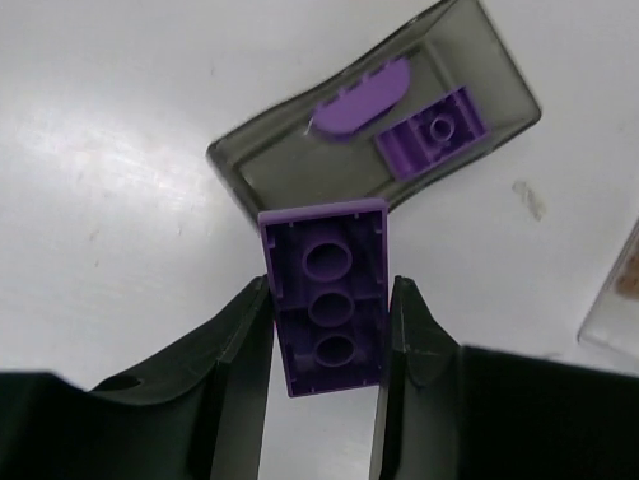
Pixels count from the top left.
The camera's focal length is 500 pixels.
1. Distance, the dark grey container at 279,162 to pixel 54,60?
0.141 meters
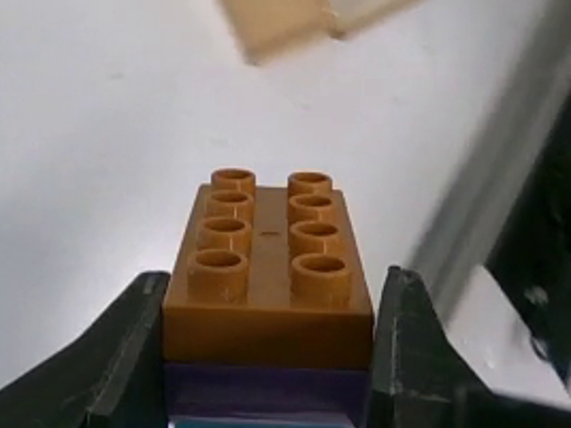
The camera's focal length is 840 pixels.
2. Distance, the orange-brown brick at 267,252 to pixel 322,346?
0.027 meters
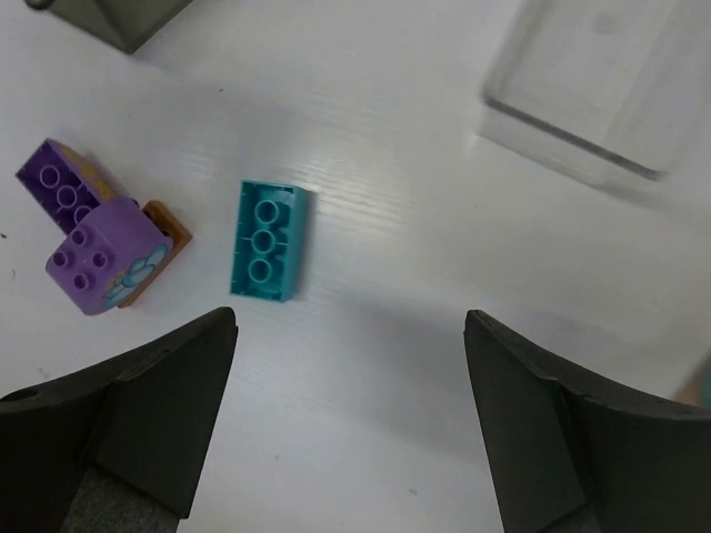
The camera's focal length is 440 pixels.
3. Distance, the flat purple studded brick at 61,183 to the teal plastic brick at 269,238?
0.128 meters
